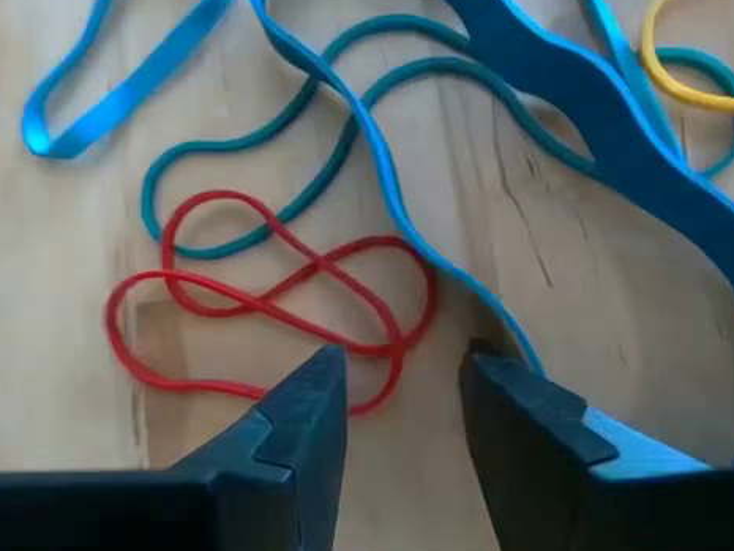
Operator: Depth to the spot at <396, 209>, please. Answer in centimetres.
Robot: Its depth is about 10.5 cm.
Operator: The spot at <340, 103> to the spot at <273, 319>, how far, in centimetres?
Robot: The distance is about 5.4 cm.
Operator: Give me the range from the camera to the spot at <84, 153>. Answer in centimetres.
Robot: 13.3 cm from the camera.
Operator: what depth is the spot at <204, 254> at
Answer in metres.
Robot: It's about 0.124 m away.
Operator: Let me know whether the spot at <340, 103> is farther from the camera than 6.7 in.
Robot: No
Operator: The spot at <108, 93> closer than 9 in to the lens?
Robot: Yes
